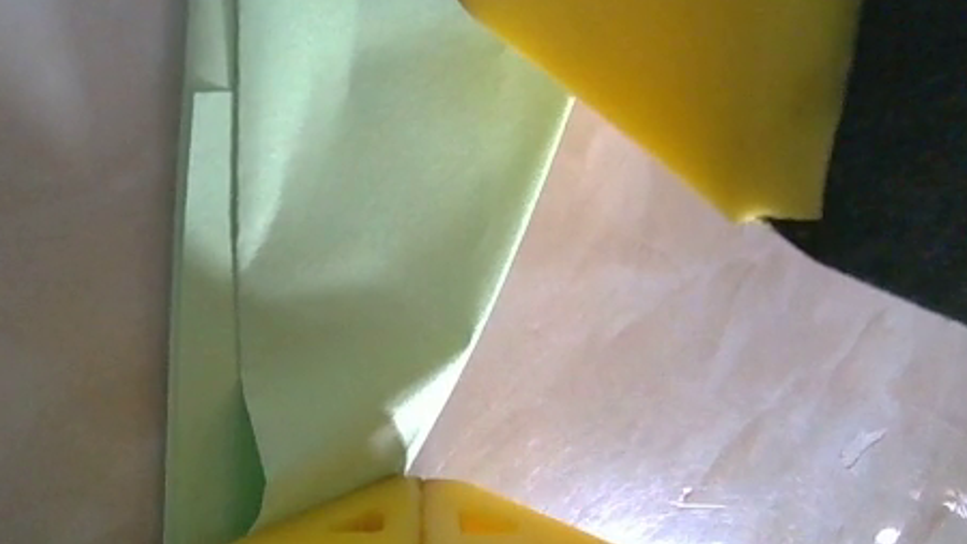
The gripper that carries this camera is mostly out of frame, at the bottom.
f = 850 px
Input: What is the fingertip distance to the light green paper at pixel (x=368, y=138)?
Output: about 4.5 cm
